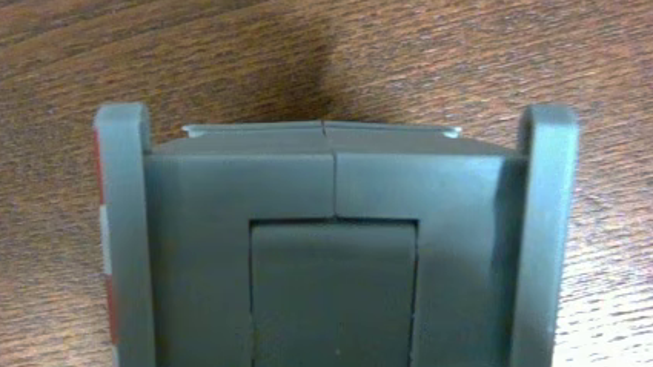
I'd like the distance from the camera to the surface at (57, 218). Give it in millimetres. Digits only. 113
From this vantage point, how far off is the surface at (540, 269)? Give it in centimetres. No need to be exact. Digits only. 6
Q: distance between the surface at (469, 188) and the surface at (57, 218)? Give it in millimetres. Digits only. 95
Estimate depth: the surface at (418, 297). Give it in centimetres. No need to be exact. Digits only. 6
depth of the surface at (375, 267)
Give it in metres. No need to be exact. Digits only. 0.06
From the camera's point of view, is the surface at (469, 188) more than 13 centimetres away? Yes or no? no
